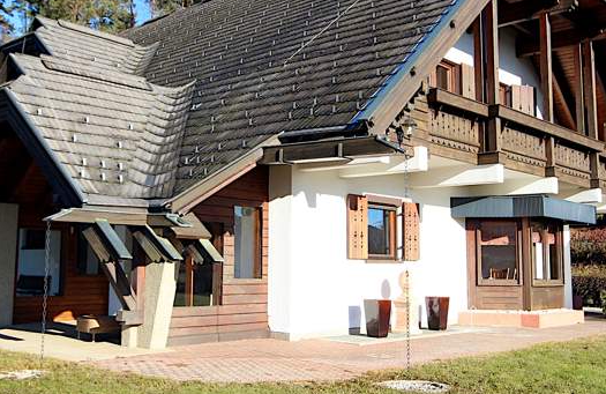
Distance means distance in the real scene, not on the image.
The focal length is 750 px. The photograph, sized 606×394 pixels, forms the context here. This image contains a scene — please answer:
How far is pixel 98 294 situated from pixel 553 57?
11864 millimetres

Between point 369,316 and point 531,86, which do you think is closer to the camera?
point 369,316

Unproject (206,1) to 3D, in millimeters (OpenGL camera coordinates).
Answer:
(-2910, 5847, -22156)

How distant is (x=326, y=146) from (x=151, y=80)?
7.09m

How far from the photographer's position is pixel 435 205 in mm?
15283

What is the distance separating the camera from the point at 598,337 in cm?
1309

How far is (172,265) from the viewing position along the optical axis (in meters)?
10.2

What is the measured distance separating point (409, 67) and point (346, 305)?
4104mm

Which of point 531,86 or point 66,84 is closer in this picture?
point 66,84

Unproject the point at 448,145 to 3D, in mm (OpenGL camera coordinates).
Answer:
(2446, 885, -12817)

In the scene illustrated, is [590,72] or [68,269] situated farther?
[590,72]

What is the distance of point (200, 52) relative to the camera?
16.3 metres

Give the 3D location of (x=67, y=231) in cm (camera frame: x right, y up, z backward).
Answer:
(-431, -63, -1353)

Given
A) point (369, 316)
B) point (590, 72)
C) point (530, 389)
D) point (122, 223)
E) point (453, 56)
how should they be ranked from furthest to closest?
point (590, 72) > point (453, 56) > point (369, 316) > point (122, 223) > point (530, 389)

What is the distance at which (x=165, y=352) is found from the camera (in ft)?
32.4

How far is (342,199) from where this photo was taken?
12541 millimetres

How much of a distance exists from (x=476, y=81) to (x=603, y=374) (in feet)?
26.6

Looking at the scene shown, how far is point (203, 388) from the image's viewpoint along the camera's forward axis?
280 inches

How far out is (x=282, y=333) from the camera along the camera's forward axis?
11678mm

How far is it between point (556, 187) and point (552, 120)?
141 cm

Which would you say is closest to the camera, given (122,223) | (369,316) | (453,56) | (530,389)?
(530,389)

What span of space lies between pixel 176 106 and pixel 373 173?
3.92m

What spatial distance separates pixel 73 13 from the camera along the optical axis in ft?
121
